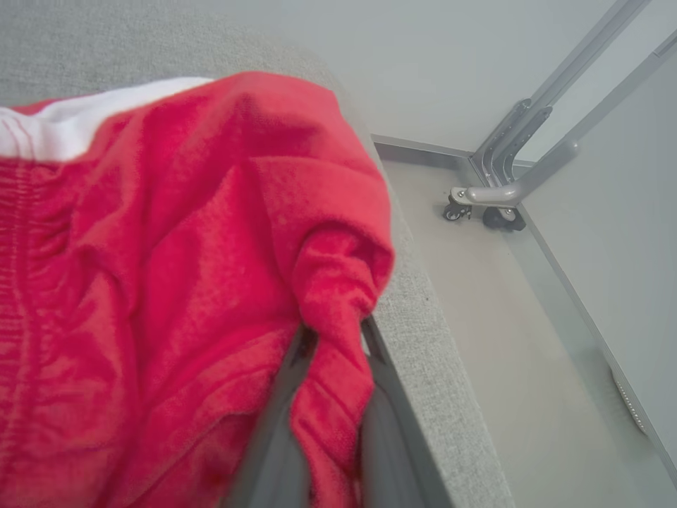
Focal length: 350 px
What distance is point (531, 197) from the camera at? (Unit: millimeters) roughly 749 mm
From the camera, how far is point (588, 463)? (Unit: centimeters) roughly 55.4 cm
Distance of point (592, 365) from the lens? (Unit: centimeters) roughly 70.0 cm
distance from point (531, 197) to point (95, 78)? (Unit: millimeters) roughly 782 mm
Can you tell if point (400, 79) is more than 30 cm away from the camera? yes
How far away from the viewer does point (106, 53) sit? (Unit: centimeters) roughly 18.3 cm
